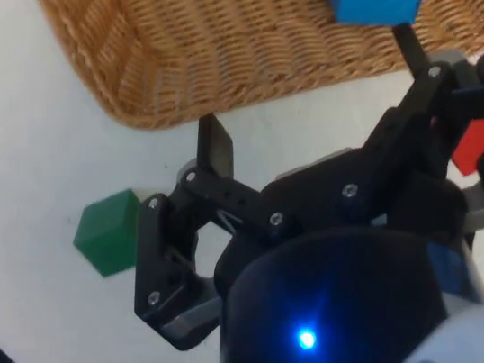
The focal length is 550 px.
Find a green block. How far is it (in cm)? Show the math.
Position in the image: (105, 237)
Endpoints: (103, 276), (108, 197)
Apparent size = √((108 − 103)² + (276 − 197)²) = 79 px
Physical size ≈ 6.9 cm
Distance = focal length × physical size / apparent size = 550 × 6.9 / 79 = 48.0 cm
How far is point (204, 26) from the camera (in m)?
0.390
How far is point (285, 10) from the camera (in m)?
0.385
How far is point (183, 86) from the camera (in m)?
0.392
